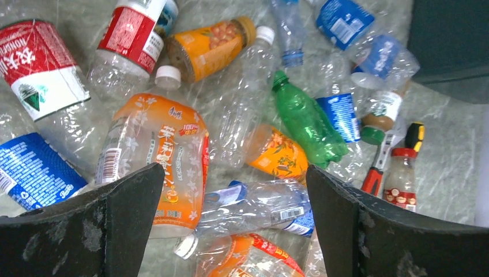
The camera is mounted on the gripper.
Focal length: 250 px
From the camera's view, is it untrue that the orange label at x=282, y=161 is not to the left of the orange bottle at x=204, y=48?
No.

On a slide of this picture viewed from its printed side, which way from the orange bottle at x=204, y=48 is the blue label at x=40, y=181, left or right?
Left.

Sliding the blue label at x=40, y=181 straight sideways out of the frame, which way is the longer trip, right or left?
Right.

